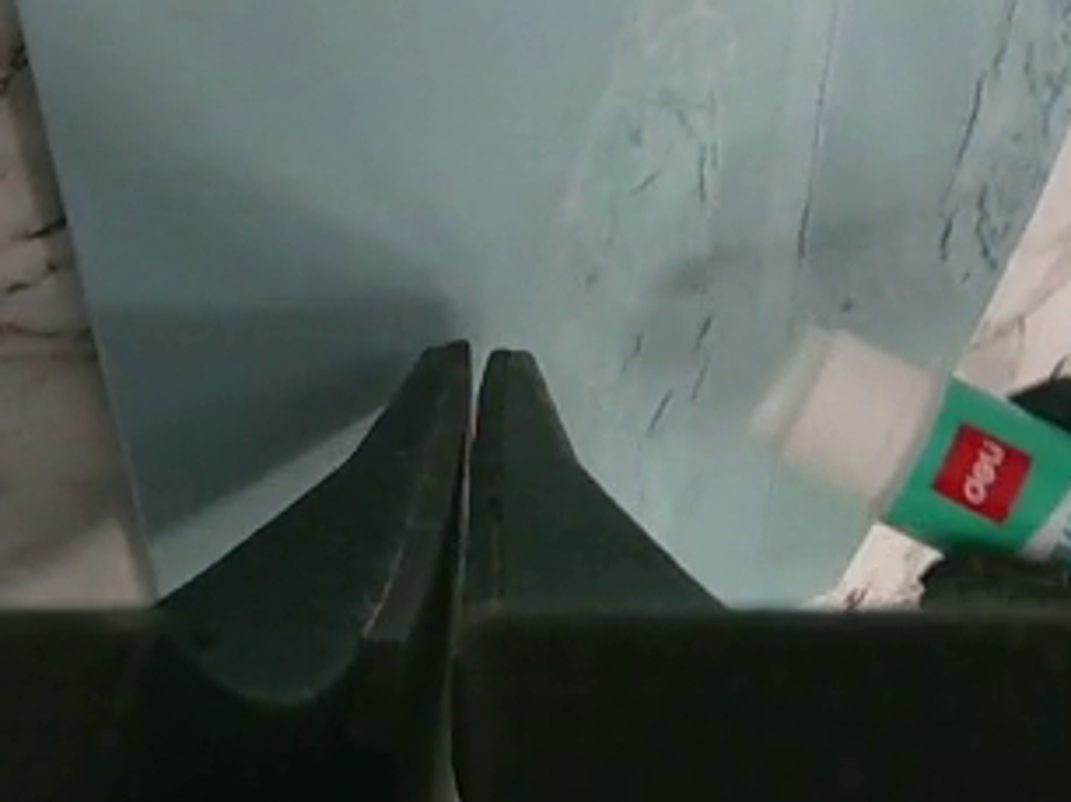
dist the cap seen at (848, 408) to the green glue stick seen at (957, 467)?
1.3 centimetres
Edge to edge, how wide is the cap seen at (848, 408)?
1.7 centimetres
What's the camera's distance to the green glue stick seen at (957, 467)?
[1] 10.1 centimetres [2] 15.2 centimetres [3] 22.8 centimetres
2
